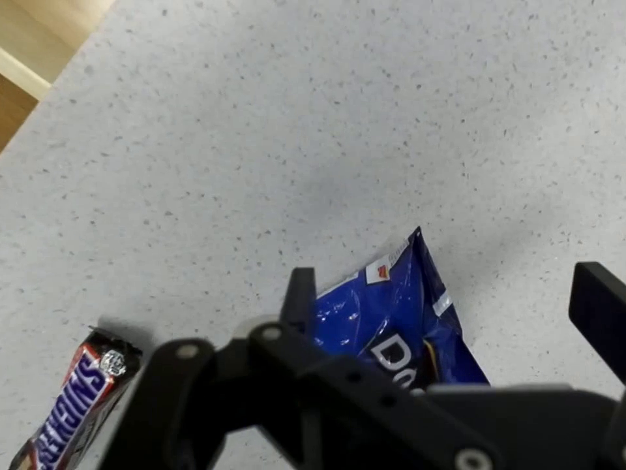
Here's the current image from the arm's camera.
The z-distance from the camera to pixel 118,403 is 27.4 centimetres.
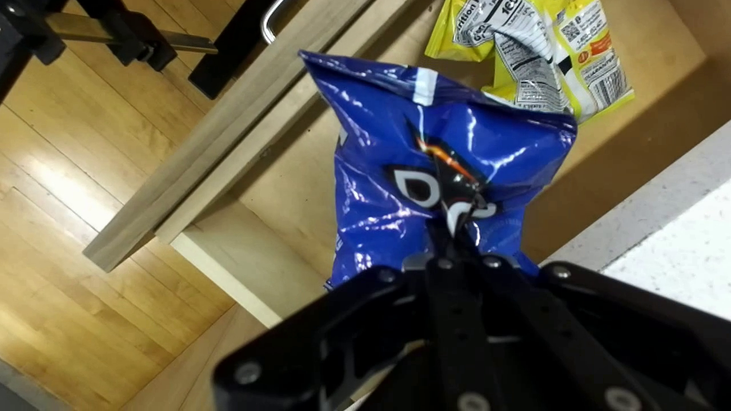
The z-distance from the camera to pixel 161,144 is 108.7 centimetres.
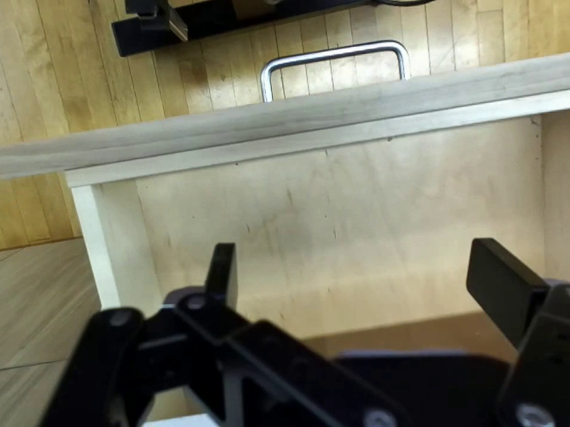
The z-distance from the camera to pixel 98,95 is 102.7 centimetres.
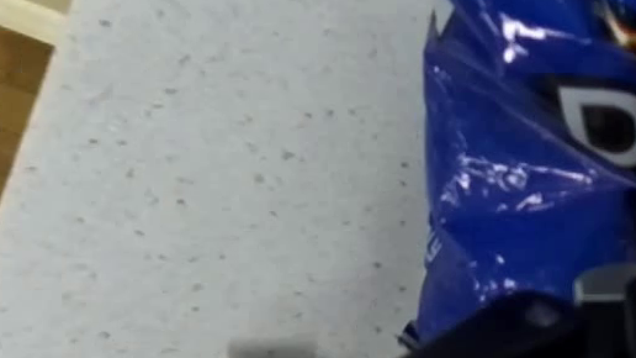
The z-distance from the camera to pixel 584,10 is 13.9 centimetres.
